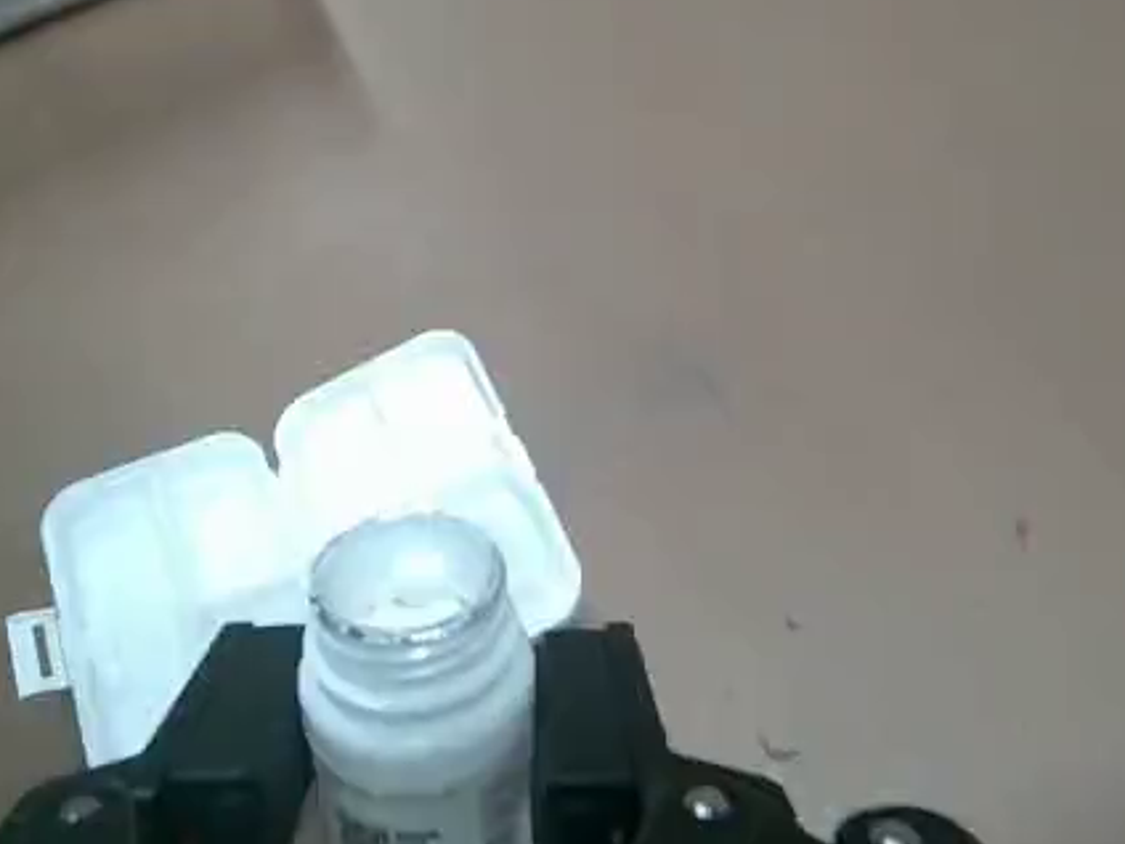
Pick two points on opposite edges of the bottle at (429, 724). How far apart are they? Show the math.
Real size ≈ 2.7 cm
Opposite edges: (306, 724), (529, 724)
Apparent size = 529 - 306 = 223 px
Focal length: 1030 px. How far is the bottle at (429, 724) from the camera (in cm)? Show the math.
Depth = focal length × real size / apparent size = 1030 × 2.7 / 223 = 12.5 cm
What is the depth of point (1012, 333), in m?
0.348
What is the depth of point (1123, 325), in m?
0.344
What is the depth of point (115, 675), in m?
0.311
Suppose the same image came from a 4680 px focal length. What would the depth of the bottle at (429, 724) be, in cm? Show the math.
Depth = focal length × real size / apparent size = 4680 × 2.7 / 223 = 56.7 cm
